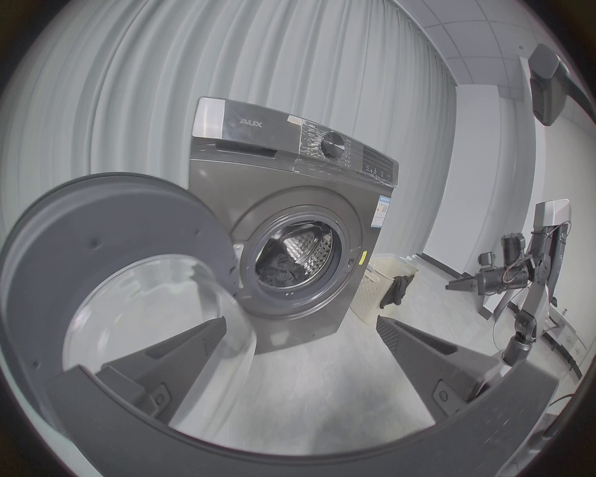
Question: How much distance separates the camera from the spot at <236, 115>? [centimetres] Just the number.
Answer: 24.4

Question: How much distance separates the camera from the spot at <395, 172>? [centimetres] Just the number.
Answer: 45.8

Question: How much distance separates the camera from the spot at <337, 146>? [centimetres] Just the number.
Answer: 33.2

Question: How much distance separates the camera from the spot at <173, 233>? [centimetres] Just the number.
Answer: 15.6

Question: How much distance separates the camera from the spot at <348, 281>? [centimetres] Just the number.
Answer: 58.7

